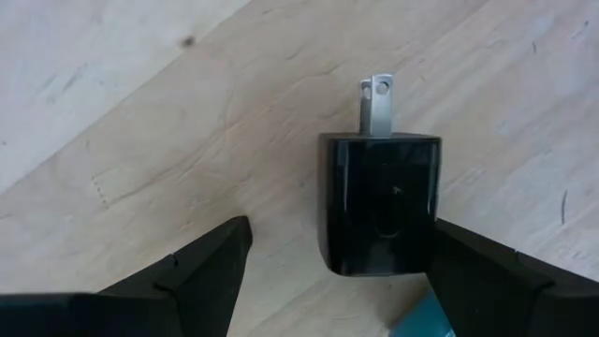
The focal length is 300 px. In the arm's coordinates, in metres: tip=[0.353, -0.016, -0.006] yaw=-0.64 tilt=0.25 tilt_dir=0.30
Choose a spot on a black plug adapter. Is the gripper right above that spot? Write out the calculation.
Black plug adapter: at (380, 202)
Spot straight below the gripper: (330, 224)
Gap right in the picture: about 0.008 m
Gap up in the picture: about 0.014 m
Picture right, in the arm's axes = (cos(yaw), sin(yaw)) = (cos(-0.64), sin(-0.64)) = (0.802, -0.597)
Picture up, in the arm's axes = (-sin(yaw), cos(yaw)) = (0.597, 0.802)
Move = gap right * picture right + gap up * picture up = 0.008 * (0.802, -0.597) + 0.014 * (0.597, 0.802) = (0.015, 0.006) m
Target = tip + move = (0.353, -0.016) + (0.015, 0.006) = (0.368, -0.010) m
Distance to move = sqrt(0.015^2 + 0.006^2) = 0.016 m
Lined up (within 0.02 m)? 0.016 < 0.02, so yes
